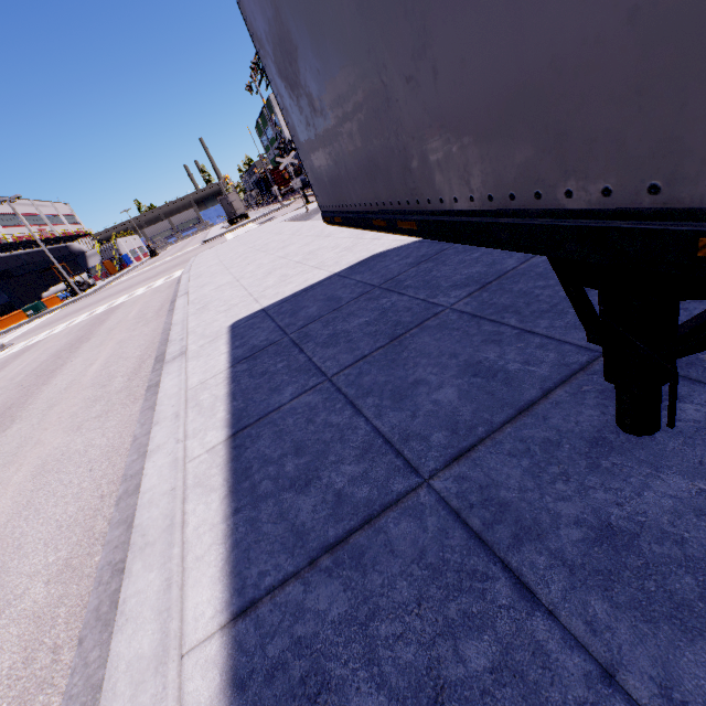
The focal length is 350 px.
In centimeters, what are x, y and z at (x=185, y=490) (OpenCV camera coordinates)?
(-111, 91, 235)

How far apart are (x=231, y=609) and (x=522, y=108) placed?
217 cm

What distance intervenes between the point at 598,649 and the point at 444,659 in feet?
1.46

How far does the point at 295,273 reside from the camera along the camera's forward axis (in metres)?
6.79

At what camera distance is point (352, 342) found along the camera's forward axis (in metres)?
3.29

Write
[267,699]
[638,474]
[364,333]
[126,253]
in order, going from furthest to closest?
[126,253] → [364,333] → [638,474] → [267,699]

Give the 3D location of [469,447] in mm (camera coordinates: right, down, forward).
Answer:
(587, 476, 1781)

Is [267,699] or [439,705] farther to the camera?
[267,699]

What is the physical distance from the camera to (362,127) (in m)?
2.09

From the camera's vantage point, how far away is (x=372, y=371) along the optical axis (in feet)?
8.98

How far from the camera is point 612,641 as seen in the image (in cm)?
101

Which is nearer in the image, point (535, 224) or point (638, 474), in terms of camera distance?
point (535, 224)

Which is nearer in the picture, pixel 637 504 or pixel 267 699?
pixel 267 699

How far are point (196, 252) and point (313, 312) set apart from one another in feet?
94.4

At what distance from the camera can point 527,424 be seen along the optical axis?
5.80 feet

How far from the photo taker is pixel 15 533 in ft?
10.5

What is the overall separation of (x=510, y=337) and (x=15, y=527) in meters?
4.62

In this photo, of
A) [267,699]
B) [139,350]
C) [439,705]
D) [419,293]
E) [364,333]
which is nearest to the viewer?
[439,705]

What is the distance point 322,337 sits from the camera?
367cm

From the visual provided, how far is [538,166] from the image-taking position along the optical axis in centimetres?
110

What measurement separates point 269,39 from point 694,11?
319 cm

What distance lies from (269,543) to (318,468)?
46 centimetres

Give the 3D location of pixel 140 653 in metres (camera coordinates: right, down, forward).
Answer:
(-0.89, 1.26, 1.48)
